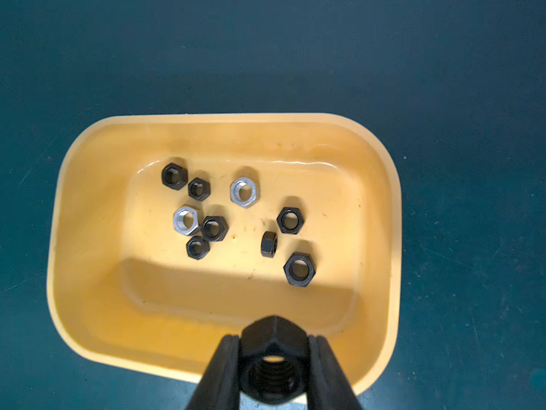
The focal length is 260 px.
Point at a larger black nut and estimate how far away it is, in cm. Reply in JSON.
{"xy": [273, 350], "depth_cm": 7.9}
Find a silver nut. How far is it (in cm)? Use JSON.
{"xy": [242, 183], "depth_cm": 23.3}
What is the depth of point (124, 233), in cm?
25.6
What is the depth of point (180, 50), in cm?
27.3
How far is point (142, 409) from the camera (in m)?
0.246
